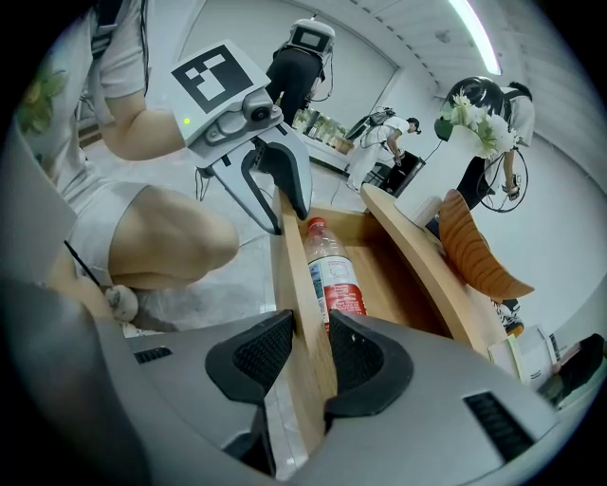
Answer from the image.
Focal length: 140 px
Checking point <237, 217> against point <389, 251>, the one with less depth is point <389, 251>.
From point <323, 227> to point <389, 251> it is 0.21 m.
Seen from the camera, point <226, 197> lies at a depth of 0.79 m.
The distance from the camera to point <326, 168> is 2.46 m.
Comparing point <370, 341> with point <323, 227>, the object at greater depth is point <323, 227>.
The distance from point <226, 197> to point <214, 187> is 0.15 m.
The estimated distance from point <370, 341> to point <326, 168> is 2.80 m.
